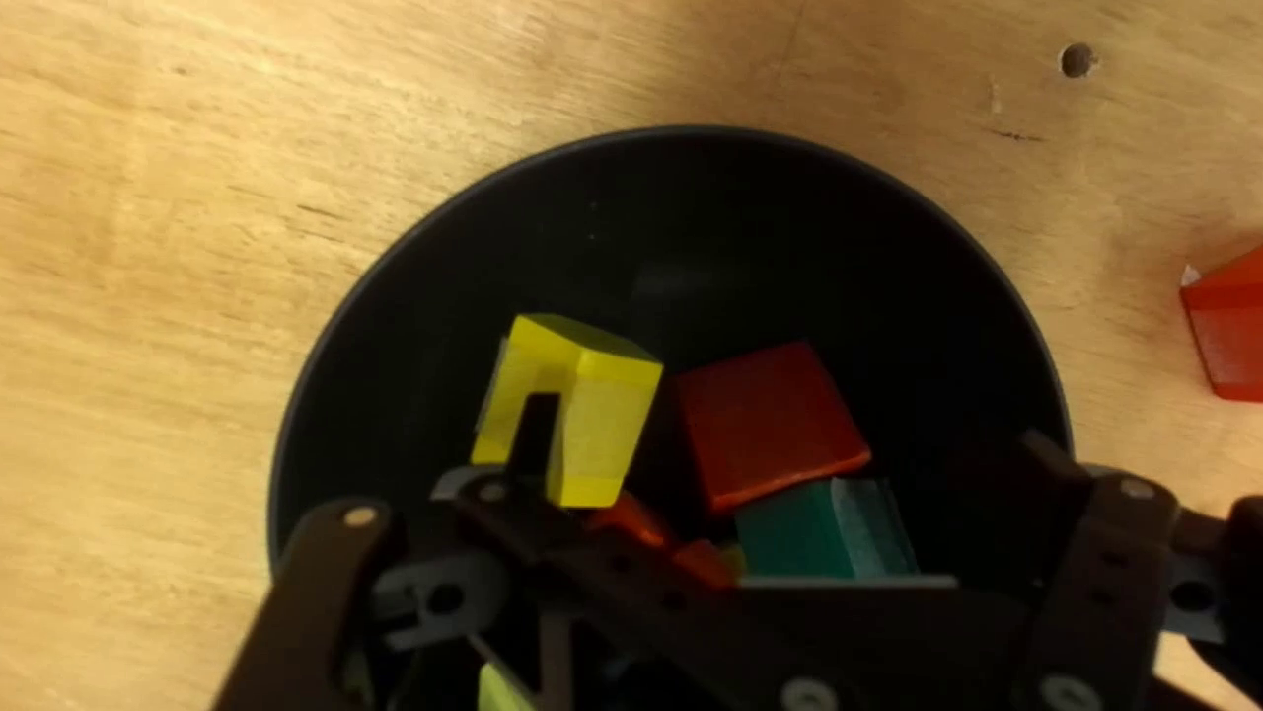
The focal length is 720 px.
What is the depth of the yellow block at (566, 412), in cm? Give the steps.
True size ~ 3.9 cm
Opposite edges: (490, 386), (640, 439)
Size in the image = sqrt((640 - 490)**2 + (439 - 386)**2) = 159 px
Depth = focal length * true size / size in the image = 720 * 3.9 / 159 = 17.7 cm
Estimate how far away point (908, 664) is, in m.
0.08
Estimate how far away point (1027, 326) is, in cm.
14.9
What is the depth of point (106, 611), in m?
0.21
